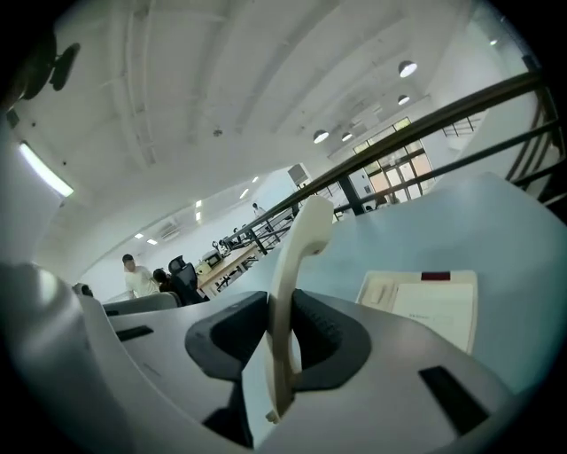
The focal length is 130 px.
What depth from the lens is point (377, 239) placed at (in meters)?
0.39

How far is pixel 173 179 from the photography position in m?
2.71

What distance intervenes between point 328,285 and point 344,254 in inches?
5.92

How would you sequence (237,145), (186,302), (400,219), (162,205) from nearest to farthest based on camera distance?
(400,219)
(186,302)
(162,205)
(237,145)

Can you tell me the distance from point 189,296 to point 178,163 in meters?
3.23

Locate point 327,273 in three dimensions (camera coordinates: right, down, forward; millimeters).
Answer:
(140, 153, 402)

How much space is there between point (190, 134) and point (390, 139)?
3.98 m

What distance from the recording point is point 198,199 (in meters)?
3.12

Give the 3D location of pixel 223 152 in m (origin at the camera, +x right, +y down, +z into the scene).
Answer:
(-1.786, -2.198, 3.525)

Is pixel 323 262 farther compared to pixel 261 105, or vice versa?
pixel 261 105

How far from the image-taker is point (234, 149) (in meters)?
3.71

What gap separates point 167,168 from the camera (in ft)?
8.61

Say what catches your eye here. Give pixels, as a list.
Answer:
- handset (298,256)

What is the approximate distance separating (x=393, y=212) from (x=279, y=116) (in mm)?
4846

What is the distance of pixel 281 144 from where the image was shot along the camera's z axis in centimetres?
464.2

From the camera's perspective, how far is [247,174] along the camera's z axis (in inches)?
158.33

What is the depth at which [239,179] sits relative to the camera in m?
3.86
